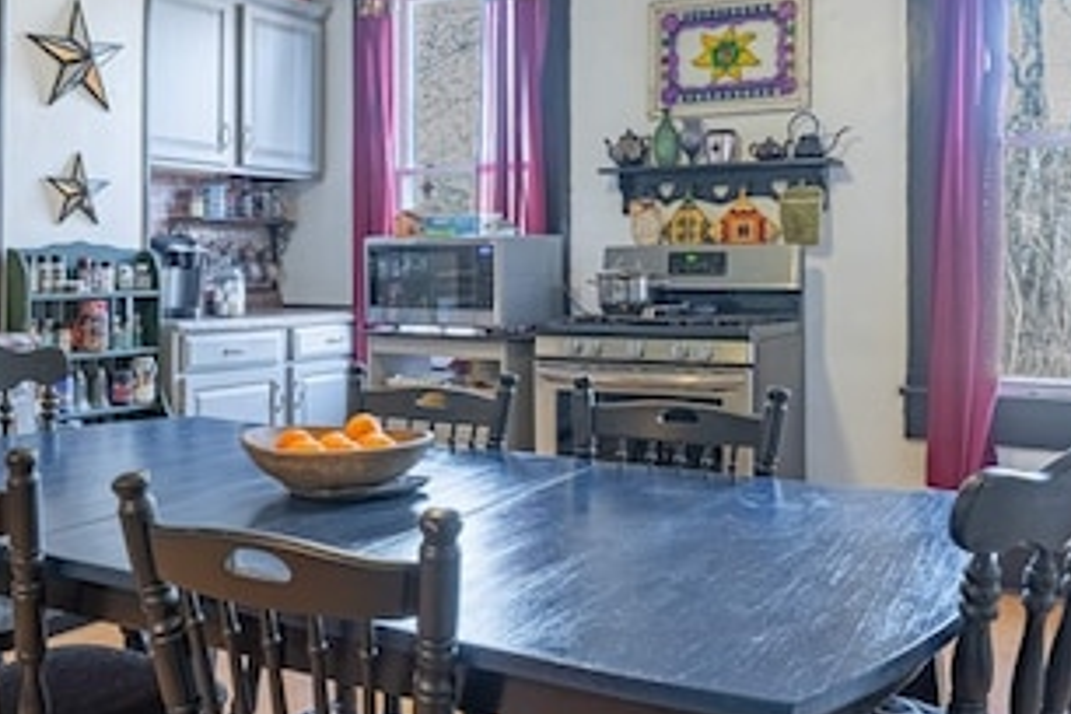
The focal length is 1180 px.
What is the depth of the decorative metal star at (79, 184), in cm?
424.2
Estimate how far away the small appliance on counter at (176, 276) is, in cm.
496.5
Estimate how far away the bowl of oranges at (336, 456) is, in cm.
191.5
